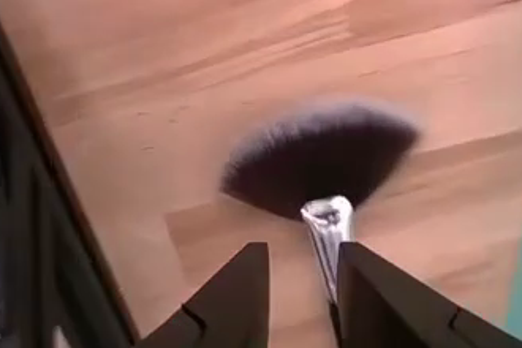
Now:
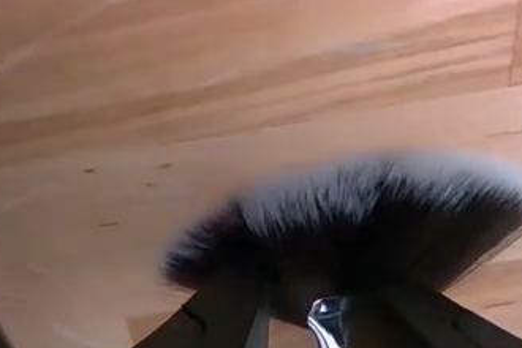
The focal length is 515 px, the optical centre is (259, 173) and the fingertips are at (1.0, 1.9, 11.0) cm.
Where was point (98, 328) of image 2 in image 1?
[145, 221]
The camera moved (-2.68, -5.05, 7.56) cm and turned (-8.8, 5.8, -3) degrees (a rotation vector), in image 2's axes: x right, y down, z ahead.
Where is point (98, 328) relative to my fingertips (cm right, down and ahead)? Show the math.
Match in image 1: (145, 221)
Lens distortion: small
With the camera's turn undone = (145, 221) rotated by (8.8, -5.8, 3) degrees = (89, 134)
Shift in y = 134 − 328 = -194 px
Pixels from centre = 134 − 173 = -39 px
Depth = (focal length × move down − pixels from centre × move ahead) ÷ shift = (515 × (-5.05) − (-39) × 7.56) ÷ (-194) = (-2600.75 − (-294.84)) ÷ (-194) = -2305.91 ÷ (-194) = 11.9 cm
Right of the camera = (x − centre x) × depth ÷ focal length = (98 − 259) × 11.9 ÷ 515 = -3.7 cm
Down from the camera = (y − centre y) × depth ÷ focal length = (328 − 173) × 11.9 ÷ 515 = 3.6 cm
From the fingertips = (right, down, depth) − fingertips = (-3.7, 3.6, 11.9) − (1.0, 1.9, 11.0) = (-4.7, 1.7, 0.9) cm
Between the fingers? no
